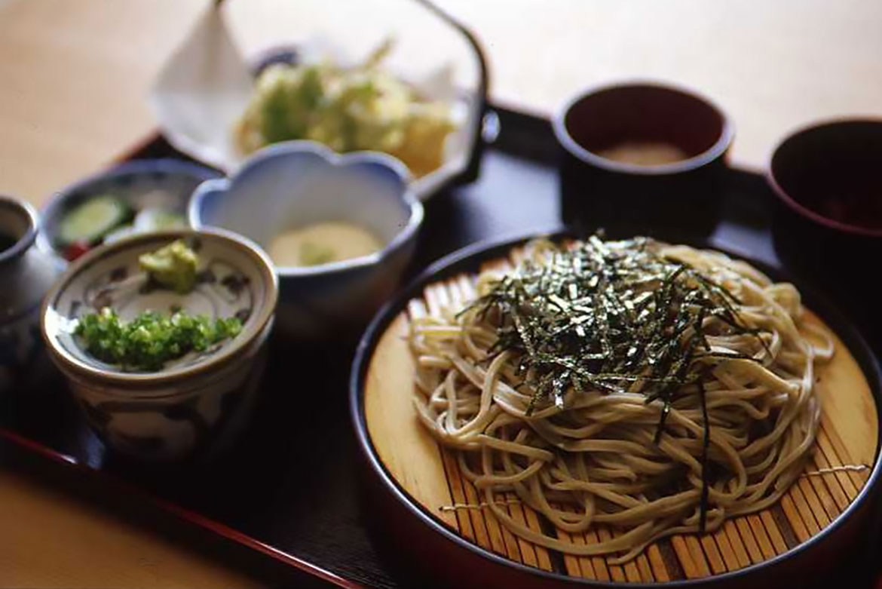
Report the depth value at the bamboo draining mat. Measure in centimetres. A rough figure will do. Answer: About 56 cm
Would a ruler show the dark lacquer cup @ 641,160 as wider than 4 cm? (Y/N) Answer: Y
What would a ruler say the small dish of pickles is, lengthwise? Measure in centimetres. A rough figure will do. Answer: About 10 cm
